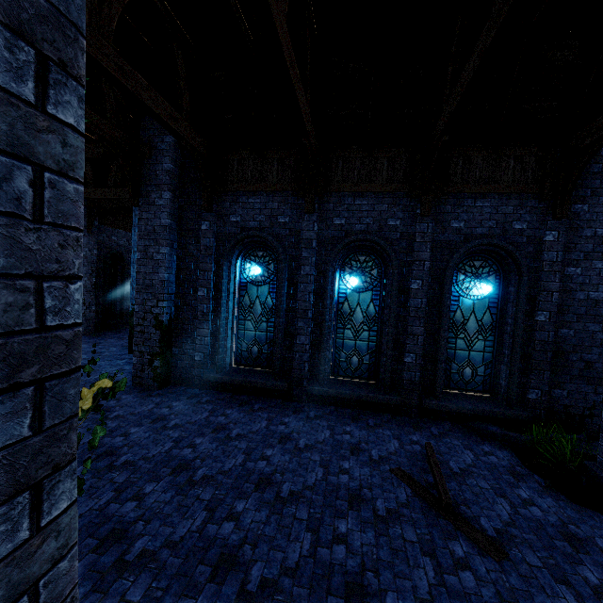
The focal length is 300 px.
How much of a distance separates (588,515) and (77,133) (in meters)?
7.60

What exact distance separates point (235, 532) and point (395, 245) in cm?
692

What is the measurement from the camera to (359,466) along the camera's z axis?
5.64 metres

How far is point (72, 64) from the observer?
1.18 metres

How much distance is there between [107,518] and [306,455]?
328 cm

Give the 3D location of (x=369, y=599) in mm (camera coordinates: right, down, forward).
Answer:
(732, 3197, 3232)

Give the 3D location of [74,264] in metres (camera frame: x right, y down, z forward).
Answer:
(-0.94, -0.15, 1.25)

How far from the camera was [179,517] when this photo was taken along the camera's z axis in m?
4.17

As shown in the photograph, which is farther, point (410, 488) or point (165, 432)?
point (165, 432)

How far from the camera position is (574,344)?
734cm

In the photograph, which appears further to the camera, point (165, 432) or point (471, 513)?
point (165, 432)

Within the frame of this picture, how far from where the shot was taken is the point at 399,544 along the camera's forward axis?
3.97 metres

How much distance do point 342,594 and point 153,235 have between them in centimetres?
876

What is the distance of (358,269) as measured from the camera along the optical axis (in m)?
8.55

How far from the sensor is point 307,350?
27.7 ft

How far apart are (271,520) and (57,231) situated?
4562mm

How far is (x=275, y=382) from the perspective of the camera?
8.31 metres

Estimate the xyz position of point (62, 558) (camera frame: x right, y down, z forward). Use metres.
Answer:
(-1.01, 1.09, 1.28)

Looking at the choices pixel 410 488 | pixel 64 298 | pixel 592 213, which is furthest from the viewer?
pixel 592 213

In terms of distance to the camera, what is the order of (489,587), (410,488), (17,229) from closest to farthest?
(17,229)
(489,587)
(410,488)

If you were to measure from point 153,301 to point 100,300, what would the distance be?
1056 cm

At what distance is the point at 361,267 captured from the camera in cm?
853

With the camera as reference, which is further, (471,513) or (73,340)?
(471,513)
